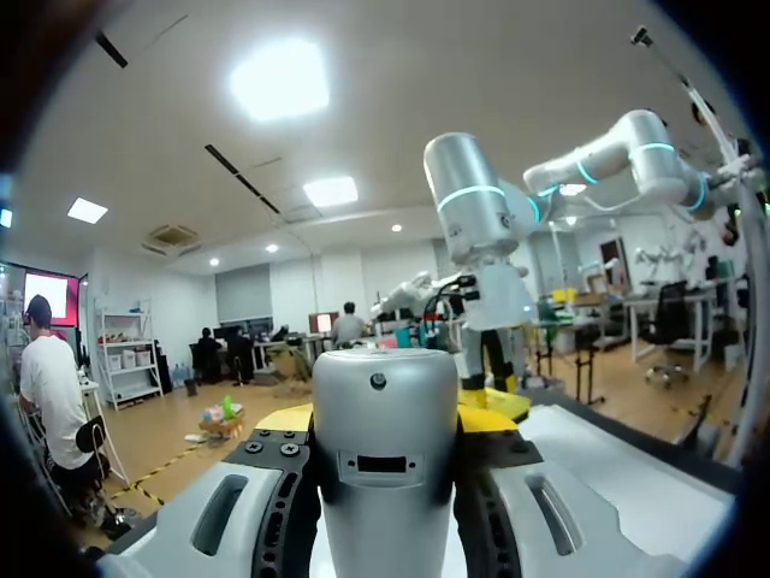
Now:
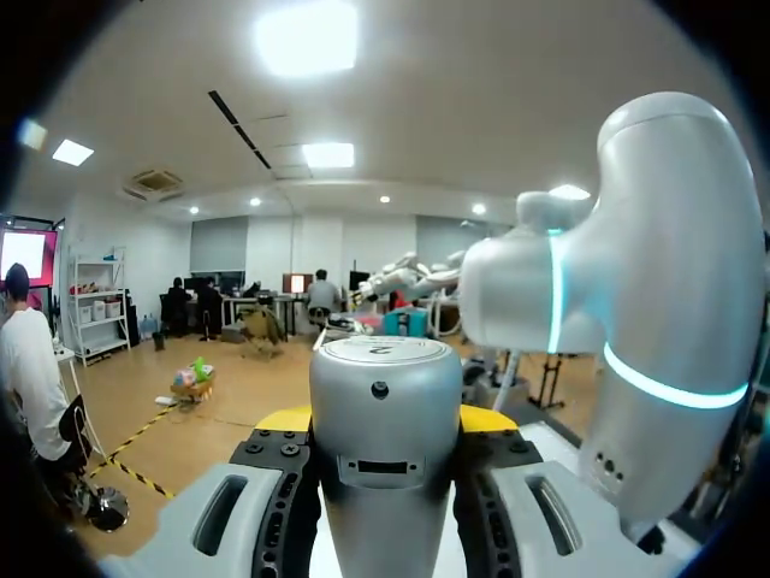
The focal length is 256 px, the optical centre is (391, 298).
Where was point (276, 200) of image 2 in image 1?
[291, 244]
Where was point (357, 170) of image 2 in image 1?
[363, 202]
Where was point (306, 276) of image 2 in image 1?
[331, 314]
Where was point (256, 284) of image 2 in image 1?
[284, 328]
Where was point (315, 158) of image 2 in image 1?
[320, 197]
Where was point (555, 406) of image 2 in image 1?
[596, 402]
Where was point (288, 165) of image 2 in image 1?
[295, 208]
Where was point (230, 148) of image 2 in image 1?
[237, 198]
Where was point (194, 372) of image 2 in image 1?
[222, 410]
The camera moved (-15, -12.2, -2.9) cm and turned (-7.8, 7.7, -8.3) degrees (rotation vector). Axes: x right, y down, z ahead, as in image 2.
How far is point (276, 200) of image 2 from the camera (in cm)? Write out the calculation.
Match in image 1: (291, 244)
Lens distortion: too large to triangulate
Estimated depth ≈ 393.0 cm
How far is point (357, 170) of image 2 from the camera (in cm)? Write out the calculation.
Match in image 1: (363, 202)
Lens distortion: too large to triangulate
Estimated depth ≈ 319.9 cm
